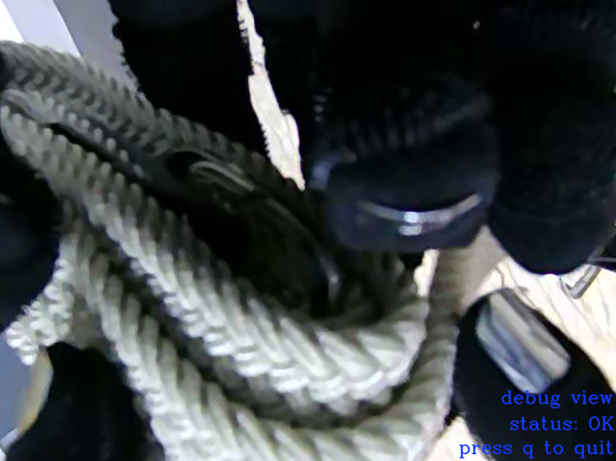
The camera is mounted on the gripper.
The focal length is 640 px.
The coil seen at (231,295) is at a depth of 9 centimeters.
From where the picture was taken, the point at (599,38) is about 8 centimeters away.
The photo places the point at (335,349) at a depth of 9 centimeters.
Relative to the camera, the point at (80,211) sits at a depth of 10 centimeters.
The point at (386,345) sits 9 centimeters from the camera.
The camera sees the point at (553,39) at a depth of 8 centimeters.
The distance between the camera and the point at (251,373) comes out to 9 centimeters.
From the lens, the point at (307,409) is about 9 centimeters away.
